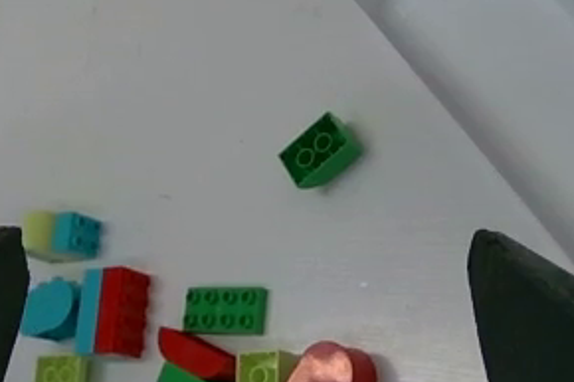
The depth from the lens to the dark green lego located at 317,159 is 52.2 cm.
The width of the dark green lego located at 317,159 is 3.7 cm.
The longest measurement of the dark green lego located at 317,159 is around 5.4 cm.
